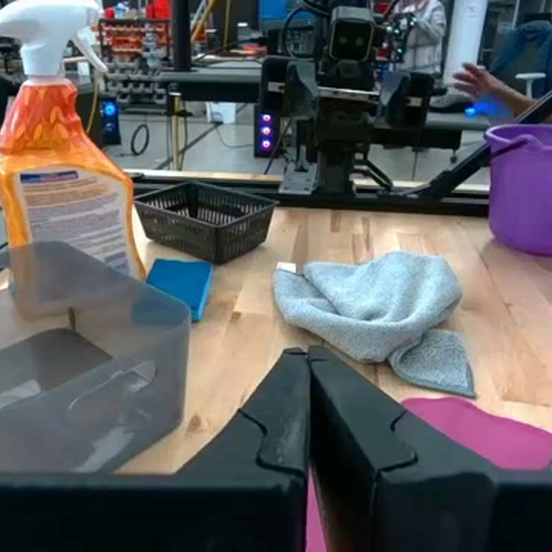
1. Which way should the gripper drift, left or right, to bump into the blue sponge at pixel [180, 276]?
left
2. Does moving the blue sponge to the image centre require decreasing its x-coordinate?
no
